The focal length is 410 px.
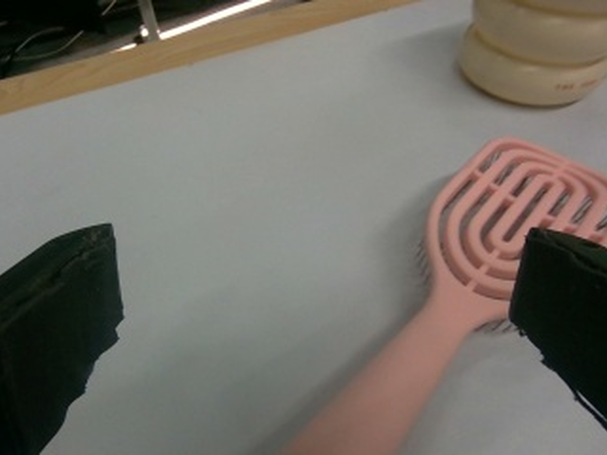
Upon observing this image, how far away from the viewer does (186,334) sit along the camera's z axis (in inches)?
7.57

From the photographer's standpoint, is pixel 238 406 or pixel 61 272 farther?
pixel 238 406

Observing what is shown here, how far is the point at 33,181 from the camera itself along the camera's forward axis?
253 millimetres

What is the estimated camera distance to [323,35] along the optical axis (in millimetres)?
377

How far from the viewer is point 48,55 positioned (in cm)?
150.3

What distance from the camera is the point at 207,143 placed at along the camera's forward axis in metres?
0.279

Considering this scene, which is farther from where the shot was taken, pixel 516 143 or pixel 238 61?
pixel 238 61

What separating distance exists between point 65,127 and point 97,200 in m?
0.084

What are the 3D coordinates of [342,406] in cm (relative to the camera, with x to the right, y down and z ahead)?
(1.3, 6.2, 14.4)

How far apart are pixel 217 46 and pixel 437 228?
0.304 metres

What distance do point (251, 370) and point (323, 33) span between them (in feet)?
1.030

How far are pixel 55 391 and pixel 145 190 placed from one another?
0.656 ft

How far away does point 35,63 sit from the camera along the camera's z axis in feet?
4.807

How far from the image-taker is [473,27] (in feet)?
1.036

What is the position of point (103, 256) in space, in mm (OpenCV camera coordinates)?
(-39, 6, 77)

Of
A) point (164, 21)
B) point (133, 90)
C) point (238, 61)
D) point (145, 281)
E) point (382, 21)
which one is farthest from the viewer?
point (164, 21)

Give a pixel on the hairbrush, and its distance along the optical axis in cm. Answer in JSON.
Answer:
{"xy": [518, 215], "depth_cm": 20.2}

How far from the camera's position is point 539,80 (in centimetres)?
28.8
